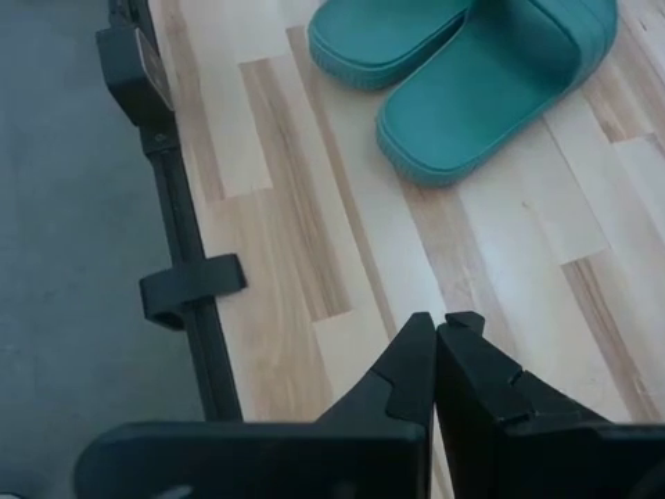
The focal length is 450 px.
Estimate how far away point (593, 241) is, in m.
0.331
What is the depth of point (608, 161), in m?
0.357
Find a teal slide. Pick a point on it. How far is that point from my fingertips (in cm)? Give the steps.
Where the fingertips would meet: at (432, 328), depth ≈ 10.9 cm
Teal slide: at (374, 36), depth ≈ 33.6 cm
Ahead = object depth - fingertip depth = 33.6 - 10.9 = 22.7 cm
Right of the fingertips ≈ -2.1 cm
Down from the fingertips ≈ -17.9 cm
Distance = √(ahead² + right² + down²) = √(22.7² + (-2.1)² + (-17.9)²) = 29.0 cm
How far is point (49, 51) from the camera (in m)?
1.308
